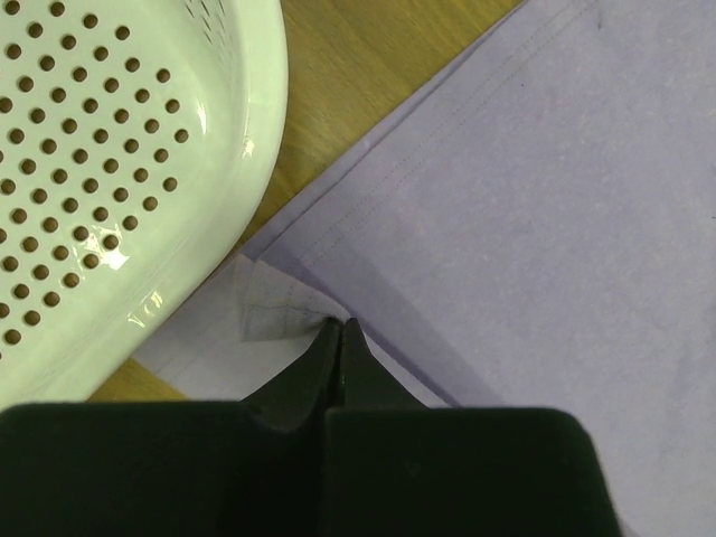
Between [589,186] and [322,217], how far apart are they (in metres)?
0.132

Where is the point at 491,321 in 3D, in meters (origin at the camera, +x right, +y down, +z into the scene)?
(0.065, 0.024, 0.219)

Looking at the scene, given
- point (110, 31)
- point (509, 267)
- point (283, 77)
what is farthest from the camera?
point (509, 267)

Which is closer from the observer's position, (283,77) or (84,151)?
(283,77)

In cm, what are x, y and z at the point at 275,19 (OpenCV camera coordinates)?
(-2.0, -6.1, 10.4)

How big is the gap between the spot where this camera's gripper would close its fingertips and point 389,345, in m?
0.070

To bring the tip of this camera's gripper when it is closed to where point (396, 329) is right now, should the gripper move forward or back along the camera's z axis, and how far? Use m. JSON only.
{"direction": "forward", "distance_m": 0.064}

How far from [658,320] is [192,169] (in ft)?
0.804

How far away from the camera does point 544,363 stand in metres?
0.227

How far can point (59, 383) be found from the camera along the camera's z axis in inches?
4.44

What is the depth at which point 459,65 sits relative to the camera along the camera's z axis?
0.197m

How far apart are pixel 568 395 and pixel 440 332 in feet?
0.268

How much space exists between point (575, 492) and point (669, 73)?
0.252 m

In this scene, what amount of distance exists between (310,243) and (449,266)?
0.221 feet

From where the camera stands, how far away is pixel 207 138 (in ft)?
0.604

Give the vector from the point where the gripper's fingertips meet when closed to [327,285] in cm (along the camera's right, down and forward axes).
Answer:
(-0.9, -1.3, 5.6)

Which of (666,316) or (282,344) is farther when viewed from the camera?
(666,316)

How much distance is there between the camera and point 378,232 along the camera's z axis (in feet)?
0.669

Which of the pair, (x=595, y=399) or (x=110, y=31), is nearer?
(x=110, y=31)

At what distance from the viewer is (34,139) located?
176mm

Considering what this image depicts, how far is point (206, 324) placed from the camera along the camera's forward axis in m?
0.201

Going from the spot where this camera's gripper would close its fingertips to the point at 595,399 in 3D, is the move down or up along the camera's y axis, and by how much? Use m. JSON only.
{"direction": "down", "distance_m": 0.049}

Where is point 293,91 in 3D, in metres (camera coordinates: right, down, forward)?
(-0.029, -0.079, 0.190)

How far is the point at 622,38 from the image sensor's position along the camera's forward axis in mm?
205

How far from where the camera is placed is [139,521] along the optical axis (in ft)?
0.094

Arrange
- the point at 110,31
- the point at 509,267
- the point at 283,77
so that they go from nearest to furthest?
the point at 283,77 < the point at 110,31 < the point at 509,267

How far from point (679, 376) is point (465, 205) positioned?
0.518 feet
